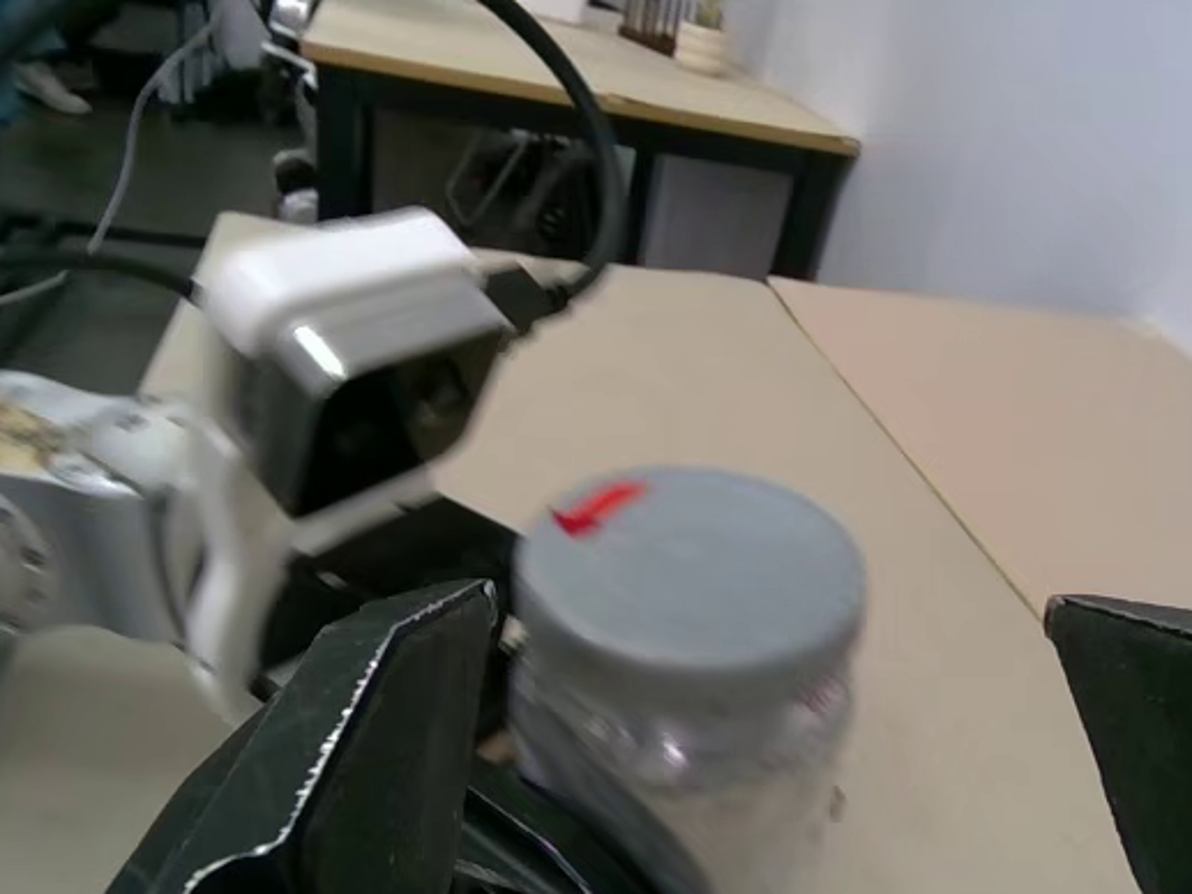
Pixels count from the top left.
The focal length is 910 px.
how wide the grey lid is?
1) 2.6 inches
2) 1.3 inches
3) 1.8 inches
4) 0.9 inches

3

